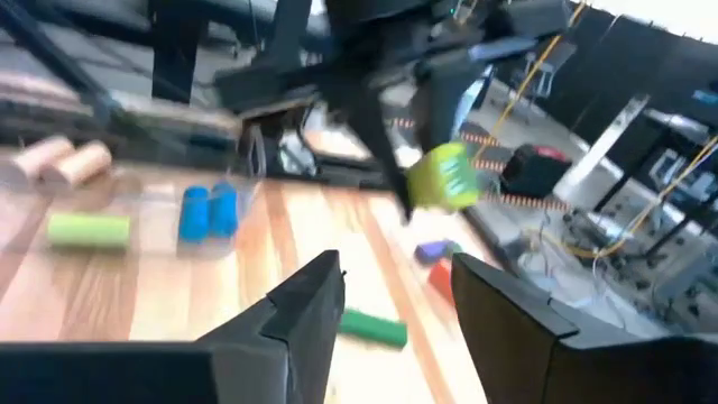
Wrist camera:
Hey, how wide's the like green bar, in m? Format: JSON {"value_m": 0.029}
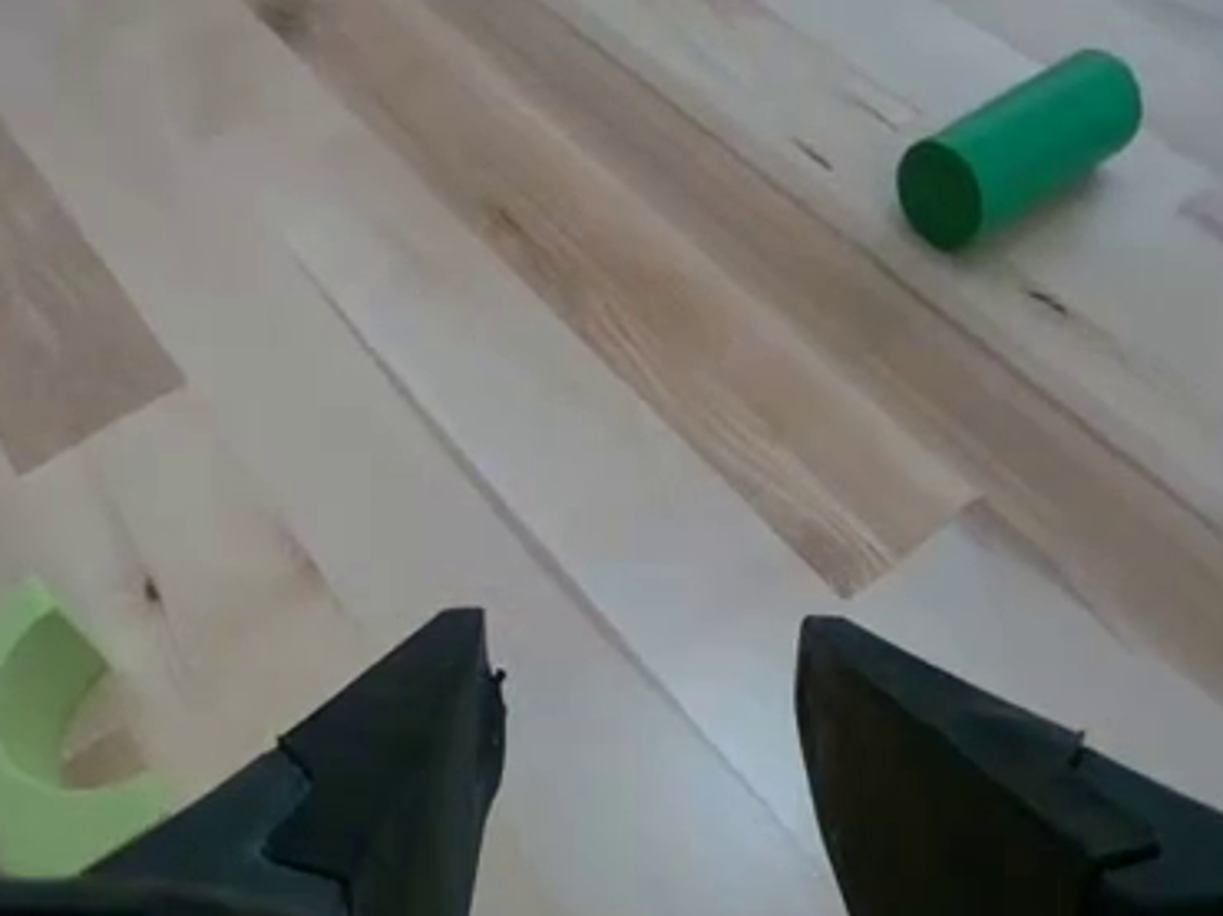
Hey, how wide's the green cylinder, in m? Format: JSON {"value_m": 0.029}
